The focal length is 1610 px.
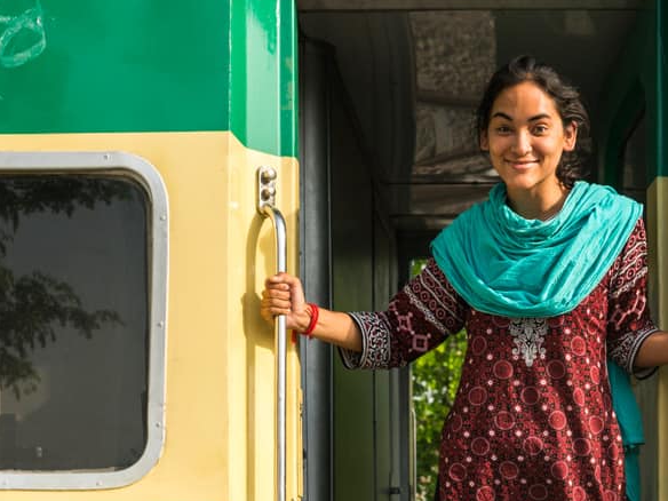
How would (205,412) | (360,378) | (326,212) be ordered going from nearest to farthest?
1. (205,412)
2. (326,212)
3. (360,378)

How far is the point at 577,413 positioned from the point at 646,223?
0.52m

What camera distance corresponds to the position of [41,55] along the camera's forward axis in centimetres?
339

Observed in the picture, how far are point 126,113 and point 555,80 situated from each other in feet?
3.10

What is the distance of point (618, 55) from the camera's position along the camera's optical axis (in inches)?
170

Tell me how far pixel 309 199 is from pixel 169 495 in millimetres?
984

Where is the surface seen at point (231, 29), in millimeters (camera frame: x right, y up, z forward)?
(-204, 448, 3353)

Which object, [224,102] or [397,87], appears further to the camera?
[397,87]

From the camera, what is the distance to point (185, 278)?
3.30 metres

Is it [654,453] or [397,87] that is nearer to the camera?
[654,453]

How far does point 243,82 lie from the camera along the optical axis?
338 centimetres

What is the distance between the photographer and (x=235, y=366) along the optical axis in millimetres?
3295

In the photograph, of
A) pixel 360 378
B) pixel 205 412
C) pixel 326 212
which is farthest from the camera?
pixel 360 378

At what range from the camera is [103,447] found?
10.9 ft

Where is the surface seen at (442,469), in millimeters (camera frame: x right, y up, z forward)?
(246, -502, 3684)

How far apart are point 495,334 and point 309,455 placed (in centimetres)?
62

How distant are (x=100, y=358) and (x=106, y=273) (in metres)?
0.17

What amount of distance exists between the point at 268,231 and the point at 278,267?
10 cm

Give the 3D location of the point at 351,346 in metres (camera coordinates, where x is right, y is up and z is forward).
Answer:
(0.04, -0.21, 3.64)

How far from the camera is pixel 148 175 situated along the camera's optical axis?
3328mm

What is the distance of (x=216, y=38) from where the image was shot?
11.0 feet

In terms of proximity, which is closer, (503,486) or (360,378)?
(503,486)

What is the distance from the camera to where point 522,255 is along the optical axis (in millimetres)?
3572
